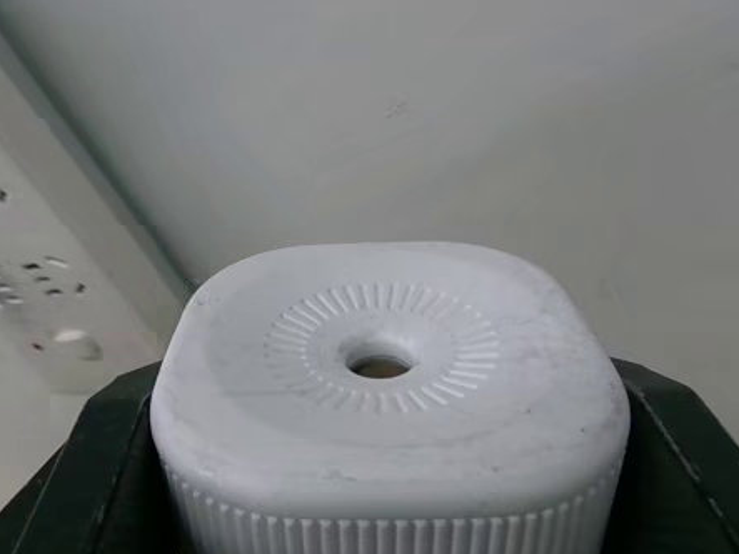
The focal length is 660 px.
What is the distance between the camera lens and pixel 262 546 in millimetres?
64

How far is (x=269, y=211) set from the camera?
22.9cm

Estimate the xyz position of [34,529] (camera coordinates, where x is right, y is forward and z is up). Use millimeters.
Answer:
(-32, 58, -24)

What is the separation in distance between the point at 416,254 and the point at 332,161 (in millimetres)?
110

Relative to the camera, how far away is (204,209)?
0.235m

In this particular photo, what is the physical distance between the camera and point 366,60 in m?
0.184

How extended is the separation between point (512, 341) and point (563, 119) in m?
0.115

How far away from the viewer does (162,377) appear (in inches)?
3.03

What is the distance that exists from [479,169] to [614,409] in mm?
135

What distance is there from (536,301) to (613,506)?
2.8cm

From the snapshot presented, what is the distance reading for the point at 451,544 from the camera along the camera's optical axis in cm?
6.3

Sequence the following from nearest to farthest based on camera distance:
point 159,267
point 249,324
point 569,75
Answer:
point 249,324
point 569,75
point 159,267

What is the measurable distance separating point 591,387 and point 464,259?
0.113 feet

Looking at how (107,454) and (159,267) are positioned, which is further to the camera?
(159,267)

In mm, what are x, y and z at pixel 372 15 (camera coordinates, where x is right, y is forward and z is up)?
(1, 175, 69)

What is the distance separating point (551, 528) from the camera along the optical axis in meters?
0.065

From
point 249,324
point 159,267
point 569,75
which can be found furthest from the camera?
point 159,267

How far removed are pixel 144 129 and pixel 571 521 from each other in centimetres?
19.4

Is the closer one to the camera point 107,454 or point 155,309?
point 107,454

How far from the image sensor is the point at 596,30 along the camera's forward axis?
166 millimetres

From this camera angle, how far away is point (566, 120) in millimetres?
182

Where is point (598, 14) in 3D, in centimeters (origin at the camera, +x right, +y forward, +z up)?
(5.5, 16.3, 6.3)

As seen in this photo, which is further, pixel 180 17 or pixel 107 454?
pixel 180 17
